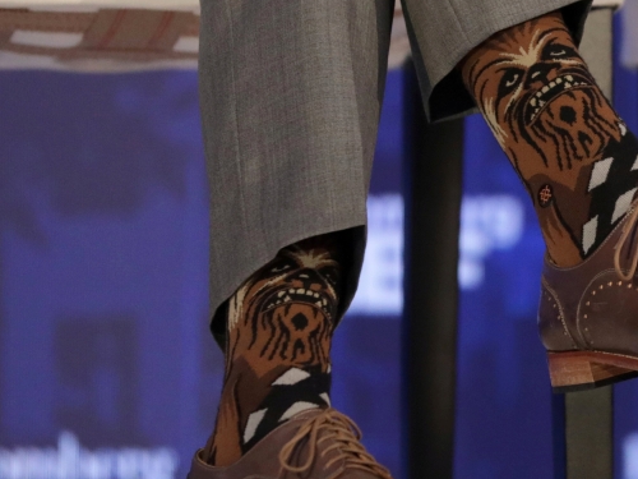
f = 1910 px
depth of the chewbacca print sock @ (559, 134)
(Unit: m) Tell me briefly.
Depth: 1.57 meters.

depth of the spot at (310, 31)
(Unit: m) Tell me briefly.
Depth: 1.58 meters.

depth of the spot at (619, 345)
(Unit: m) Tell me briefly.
Depth: 1.56 meters.

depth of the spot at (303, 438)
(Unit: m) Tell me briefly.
Depth: 1.49 meters.

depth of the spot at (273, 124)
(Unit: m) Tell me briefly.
Depth: 1.59 meters.

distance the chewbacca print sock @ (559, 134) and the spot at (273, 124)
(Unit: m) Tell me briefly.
Approximately 0.24 meters.

